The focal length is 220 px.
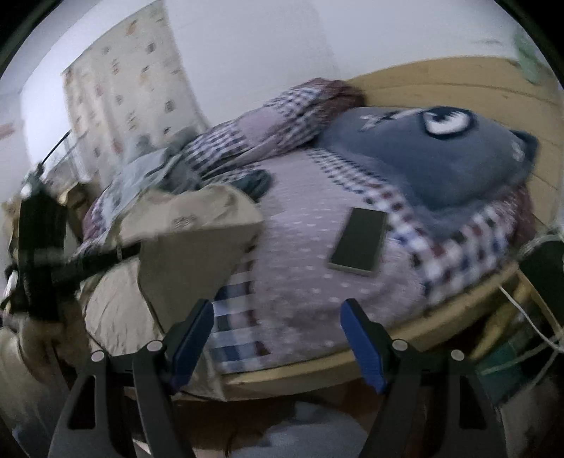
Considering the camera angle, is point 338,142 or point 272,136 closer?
point 338,142

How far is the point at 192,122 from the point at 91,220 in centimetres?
99.0

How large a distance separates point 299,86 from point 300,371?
1.33 metres

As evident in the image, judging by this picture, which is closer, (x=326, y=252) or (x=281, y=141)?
(x=326, y=252)

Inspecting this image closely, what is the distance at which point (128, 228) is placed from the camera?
0.68m

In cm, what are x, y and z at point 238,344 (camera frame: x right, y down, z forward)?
(-5.7, 14.5, 28.9)

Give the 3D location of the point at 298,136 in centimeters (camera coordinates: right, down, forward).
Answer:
(10.6, -56.4, 102.8)

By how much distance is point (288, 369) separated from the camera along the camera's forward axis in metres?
0.28

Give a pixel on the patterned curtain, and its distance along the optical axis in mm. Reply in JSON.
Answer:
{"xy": [124, 91], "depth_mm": 1061}

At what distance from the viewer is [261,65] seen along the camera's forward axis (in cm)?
114.0

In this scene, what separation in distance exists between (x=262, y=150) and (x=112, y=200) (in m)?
0.90

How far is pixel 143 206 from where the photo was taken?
68.8cm

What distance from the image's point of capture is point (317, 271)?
1.090 feet

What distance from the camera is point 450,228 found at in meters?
0.28

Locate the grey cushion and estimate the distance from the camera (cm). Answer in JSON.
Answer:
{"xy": [441, 162], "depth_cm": 28.3}

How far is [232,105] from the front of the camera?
1295mm

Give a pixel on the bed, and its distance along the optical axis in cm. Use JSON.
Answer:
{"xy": [303, 253], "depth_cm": 36.4}

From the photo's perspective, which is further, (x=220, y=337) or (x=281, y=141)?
(x=281, y=141)

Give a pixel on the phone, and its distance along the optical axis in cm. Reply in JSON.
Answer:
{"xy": [359, 242], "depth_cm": 35.2}

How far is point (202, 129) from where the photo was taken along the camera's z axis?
1359 mm

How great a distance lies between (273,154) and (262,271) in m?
0.89
